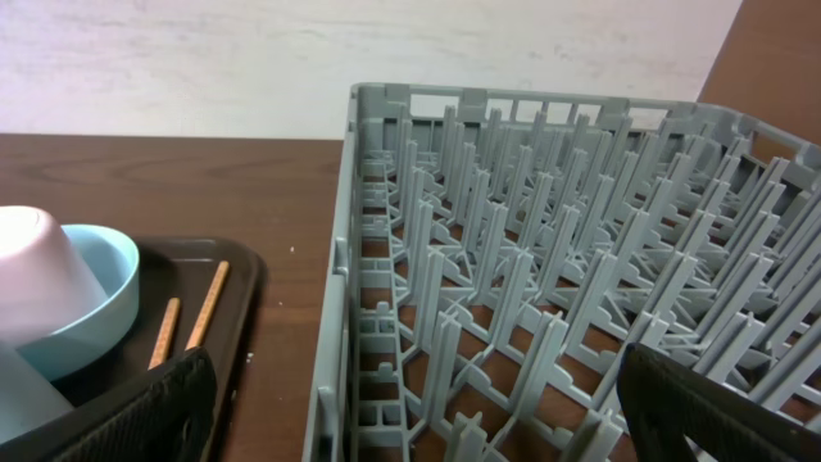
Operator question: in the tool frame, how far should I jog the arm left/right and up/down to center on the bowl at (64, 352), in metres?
You'd move 0.204 metres to the left and 0.097 metres down.

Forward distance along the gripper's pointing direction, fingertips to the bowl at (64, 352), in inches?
4.7 inches or so.

